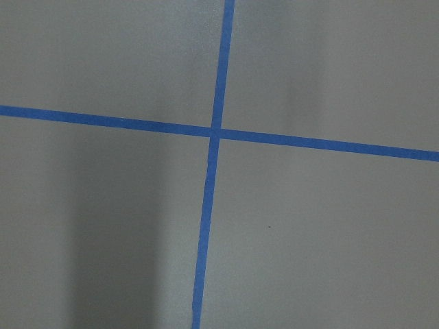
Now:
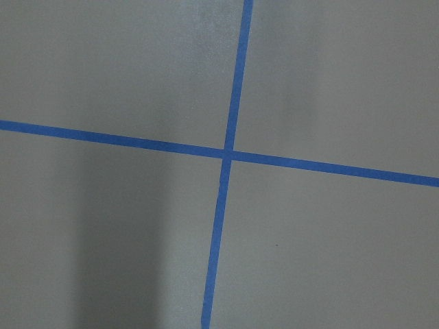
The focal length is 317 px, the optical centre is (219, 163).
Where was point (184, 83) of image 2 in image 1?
[167, 58]
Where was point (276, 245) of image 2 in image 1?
[269, 227]
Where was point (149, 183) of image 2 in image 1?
[133, 165]
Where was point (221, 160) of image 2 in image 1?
[208, 138]
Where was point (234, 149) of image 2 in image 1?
[222, 126]
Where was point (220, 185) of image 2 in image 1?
[208, 165]
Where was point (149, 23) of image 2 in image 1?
out of view
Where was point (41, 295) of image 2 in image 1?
[26, 283]
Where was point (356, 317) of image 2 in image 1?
[355, 301]
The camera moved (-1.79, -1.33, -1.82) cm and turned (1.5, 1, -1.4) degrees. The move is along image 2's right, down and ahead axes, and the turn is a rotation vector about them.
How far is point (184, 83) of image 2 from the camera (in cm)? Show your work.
In image 1: (167, 58)
Lens distortion: small
With the camera's turn undone = (167, 58) rotated by (-1.5, -1, 1.4) degrees = (164, 66)
Shift in x = 164 - 184 = -20 px
Pixels from centre = 164 - 219 = -55 px
Depth = (focal length · move right - pixels from centre · move ahead) / shift = (317 · (-1.79) - (-55) · (-1.82)) / (-20) = (-567.43 - 100.1) / (-20) = -667.53 / (-20) = 33.4 cm
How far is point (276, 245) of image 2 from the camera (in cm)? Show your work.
In image 1: (269, 227)
Lens distortion: small
With the camera's turn undone = (269, 227) rotated by (-1.5, -1, 1.4) degrees = (262, 237)
Shift in x = 262 - 276 = -14 px
Pixels from centre = 262 - 219 = 43 px
Depth = (focal length · move right - pixels from centre · move ahead) / shift = (317 · (-1.79) - 43 · (-1.82)) / (-14) = (-567.43 - (-78.26)) / (-14) = -489.17 / (-14) = 34.9 cm
